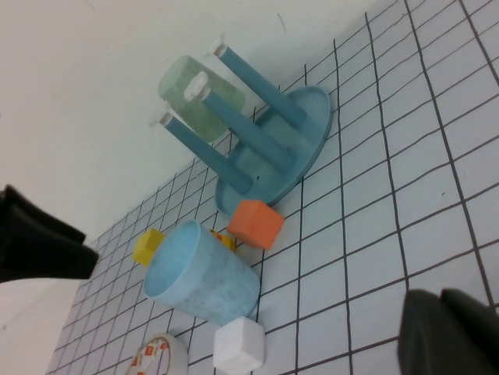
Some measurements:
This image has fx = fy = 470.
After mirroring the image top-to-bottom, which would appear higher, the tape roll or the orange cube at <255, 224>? the tape roll
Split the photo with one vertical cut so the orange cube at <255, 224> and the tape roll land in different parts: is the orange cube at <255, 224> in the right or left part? right
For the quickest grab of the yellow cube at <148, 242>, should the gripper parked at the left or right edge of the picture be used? left
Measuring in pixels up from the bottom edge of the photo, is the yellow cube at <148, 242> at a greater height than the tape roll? yes
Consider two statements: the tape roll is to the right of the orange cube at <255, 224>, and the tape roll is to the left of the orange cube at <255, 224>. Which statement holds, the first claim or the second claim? the second claim
